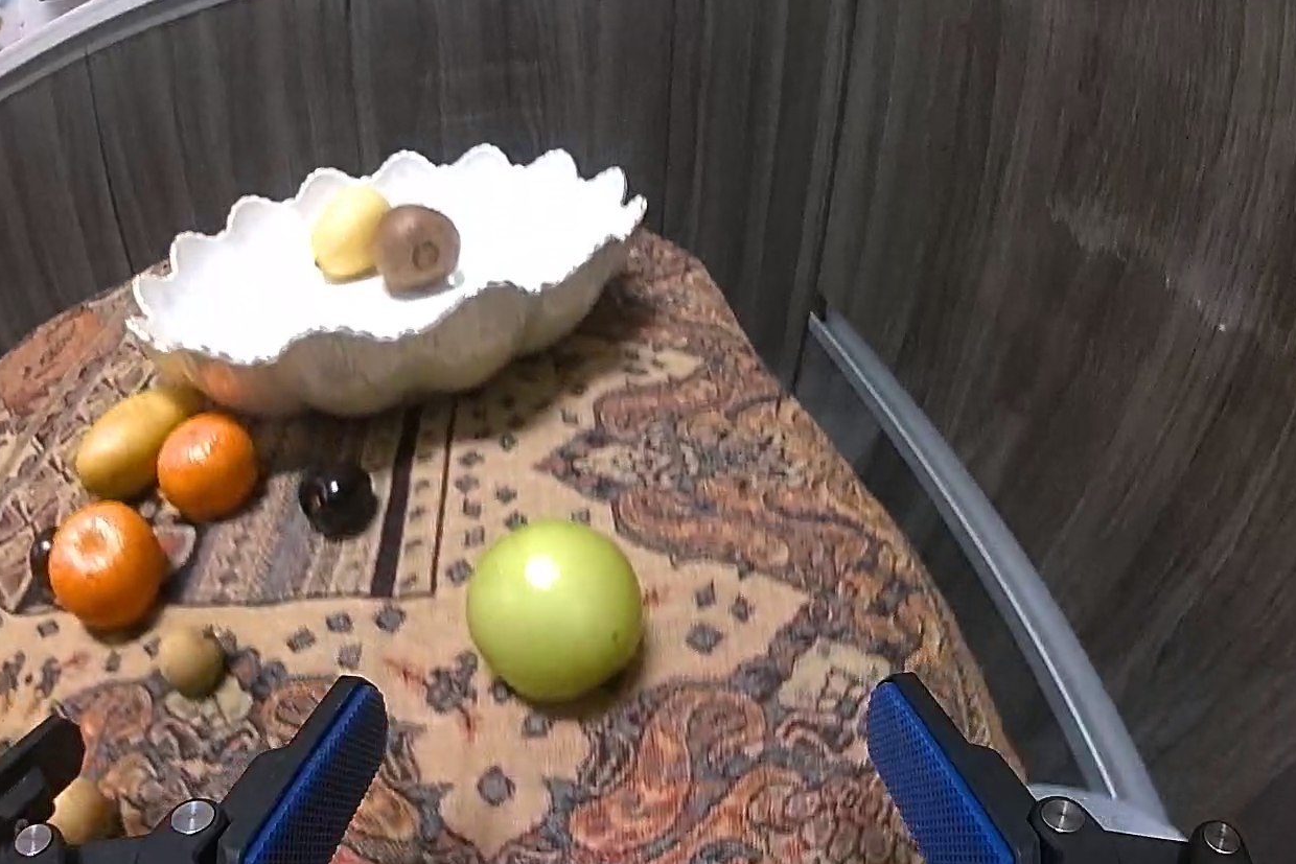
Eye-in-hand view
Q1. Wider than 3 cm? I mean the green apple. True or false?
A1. True.

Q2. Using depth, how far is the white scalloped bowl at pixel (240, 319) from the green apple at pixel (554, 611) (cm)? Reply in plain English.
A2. Just about 30.6 cm.

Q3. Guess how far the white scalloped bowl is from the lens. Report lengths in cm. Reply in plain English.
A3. Estimated at 32.8 cm.

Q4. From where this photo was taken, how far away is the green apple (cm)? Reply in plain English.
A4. That's 15.7 cm.

